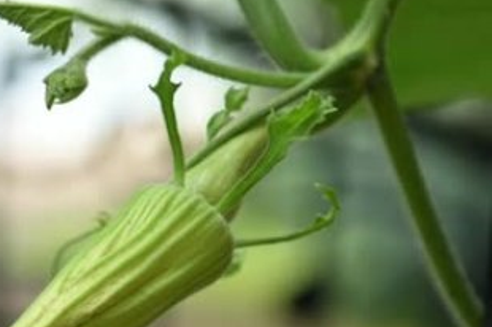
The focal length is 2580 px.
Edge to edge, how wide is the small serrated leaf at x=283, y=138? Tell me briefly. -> Best guess: 0.7 centimeters.
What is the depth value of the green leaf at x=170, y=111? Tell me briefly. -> Estimated at 56.5 centimeters.
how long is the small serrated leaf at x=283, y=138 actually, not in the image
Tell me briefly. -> Roughly 3.3 centimeters at its longest.
